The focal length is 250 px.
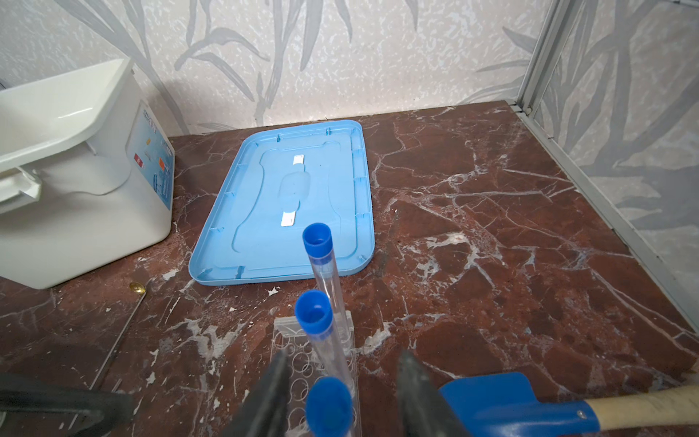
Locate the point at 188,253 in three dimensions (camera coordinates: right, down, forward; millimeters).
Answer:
(-221, 45, 360)

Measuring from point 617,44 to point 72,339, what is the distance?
2.680 feet

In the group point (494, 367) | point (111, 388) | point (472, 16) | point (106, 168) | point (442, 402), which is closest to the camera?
point (442, 402)

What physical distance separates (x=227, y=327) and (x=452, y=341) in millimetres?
241

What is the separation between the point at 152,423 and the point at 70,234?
24.4 centimetres

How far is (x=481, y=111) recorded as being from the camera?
492 millimetres

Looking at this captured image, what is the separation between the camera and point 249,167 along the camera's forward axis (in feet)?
1.527

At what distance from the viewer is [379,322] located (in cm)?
26.0

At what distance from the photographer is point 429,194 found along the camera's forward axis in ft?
1.211

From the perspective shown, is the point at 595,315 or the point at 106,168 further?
the point at 106,168

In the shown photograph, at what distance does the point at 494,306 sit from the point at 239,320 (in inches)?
10.97

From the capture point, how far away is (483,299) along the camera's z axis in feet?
0.855

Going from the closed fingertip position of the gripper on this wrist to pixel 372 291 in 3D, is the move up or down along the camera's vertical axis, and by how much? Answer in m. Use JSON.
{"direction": "down", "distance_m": 0.026}

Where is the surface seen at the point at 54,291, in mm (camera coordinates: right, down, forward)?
(-407, 94, 349)

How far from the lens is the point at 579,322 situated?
0.235m

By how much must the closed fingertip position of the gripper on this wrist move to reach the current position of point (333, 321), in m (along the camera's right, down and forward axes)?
(-0.002, -0.008, 0.017)

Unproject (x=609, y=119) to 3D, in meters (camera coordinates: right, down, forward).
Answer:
(0.406, -0.142, 0.370)

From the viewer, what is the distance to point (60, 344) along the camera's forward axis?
0.295m

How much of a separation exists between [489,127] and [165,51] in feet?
2.214

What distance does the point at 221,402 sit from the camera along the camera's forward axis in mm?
233

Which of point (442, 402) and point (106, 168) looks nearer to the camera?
point (442, 402)

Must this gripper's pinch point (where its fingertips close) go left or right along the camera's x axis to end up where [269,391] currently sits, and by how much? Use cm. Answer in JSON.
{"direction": "left", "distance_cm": 2.0}

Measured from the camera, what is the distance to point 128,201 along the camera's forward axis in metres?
0.318

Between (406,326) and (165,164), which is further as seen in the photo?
(165,164)

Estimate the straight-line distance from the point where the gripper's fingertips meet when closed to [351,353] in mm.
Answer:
167

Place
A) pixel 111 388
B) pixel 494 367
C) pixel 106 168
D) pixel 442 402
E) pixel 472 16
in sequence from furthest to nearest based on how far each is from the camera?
pixel 472 16 > pixel 106 168 > pixel 111 388 > pixel 494 367 > pixel 442 402

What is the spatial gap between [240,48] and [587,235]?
25.55 inches
